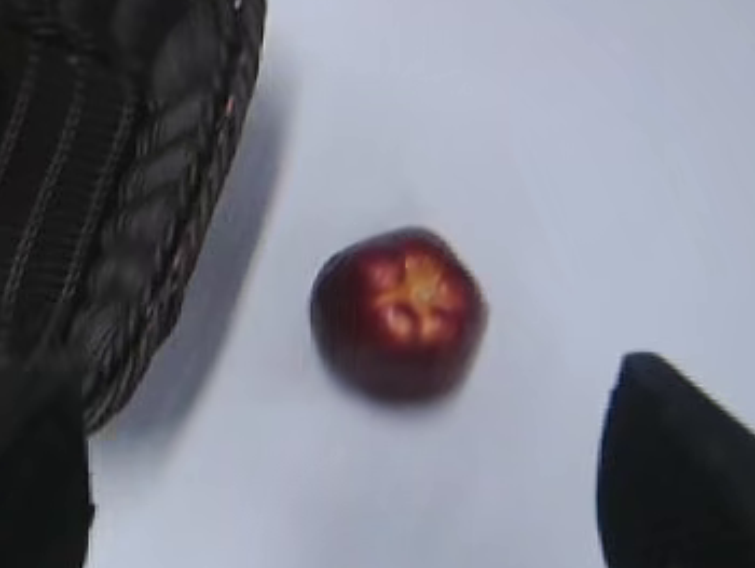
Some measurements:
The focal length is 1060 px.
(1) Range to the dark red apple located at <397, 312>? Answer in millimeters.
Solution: 377mm
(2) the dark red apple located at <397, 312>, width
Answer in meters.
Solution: 0.063m
